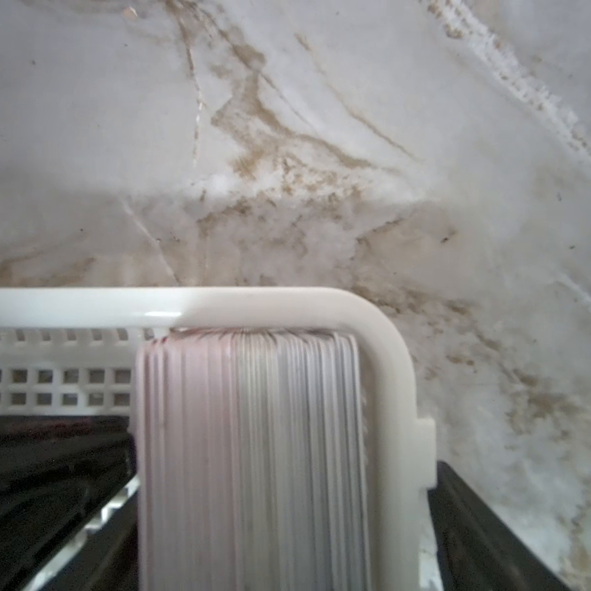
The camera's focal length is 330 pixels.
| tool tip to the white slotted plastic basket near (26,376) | 10.1 cm |
